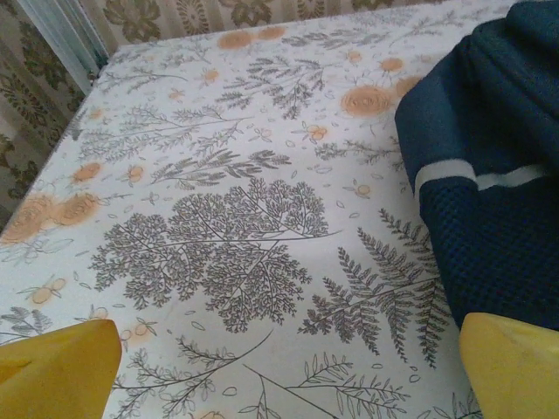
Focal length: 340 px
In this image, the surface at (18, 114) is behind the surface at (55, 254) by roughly 11.8 cm.
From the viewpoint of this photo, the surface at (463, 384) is 15.1 cm away.
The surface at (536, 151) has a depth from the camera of 15.2 cm.
